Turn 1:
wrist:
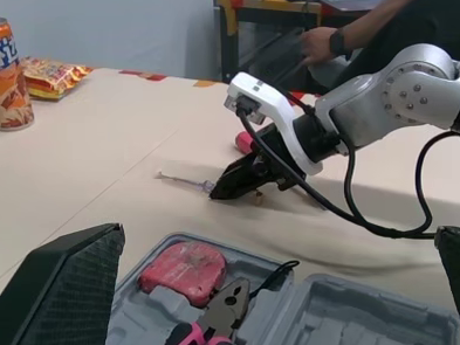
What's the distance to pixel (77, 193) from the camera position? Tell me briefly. It's 49.9 cm away.
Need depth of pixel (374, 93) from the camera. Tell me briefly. About 37.4 cm.
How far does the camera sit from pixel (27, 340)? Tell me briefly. About 6.0 cm.
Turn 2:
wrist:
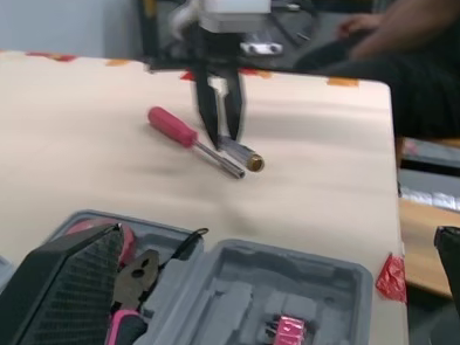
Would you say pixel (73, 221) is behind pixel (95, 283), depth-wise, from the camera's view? yes
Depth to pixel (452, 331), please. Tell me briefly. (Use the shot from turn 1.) Close to 31.8 cm.
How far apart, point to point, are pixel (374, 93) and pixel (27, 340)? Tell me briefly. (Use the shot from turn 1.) 35.7 cm or so.
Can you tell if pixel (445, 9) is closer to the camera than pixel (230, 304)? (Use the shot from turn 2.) no
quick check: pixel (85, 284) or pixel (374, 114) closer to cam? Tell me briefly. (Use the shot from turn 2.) Pixel (85, 284).
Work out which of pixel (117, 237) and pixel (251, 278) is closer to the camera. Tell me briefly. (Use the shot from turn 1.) The closer one is pixel (117, 237).
